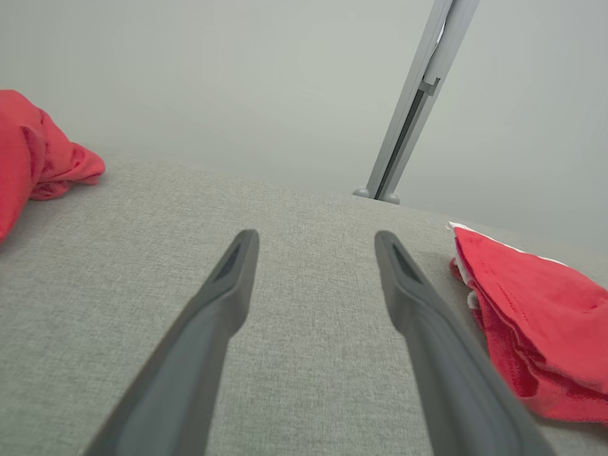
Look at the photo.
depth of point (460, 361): 0.061 meters.
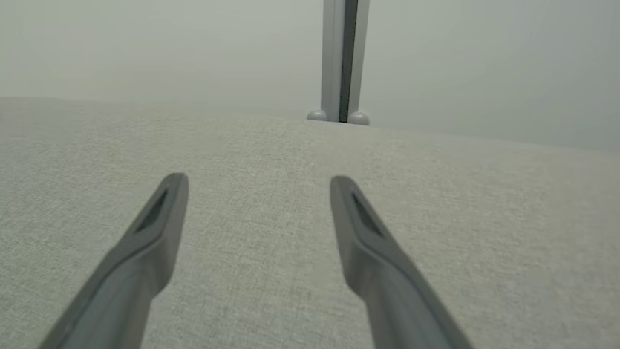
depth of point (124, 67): 0.737 meters.
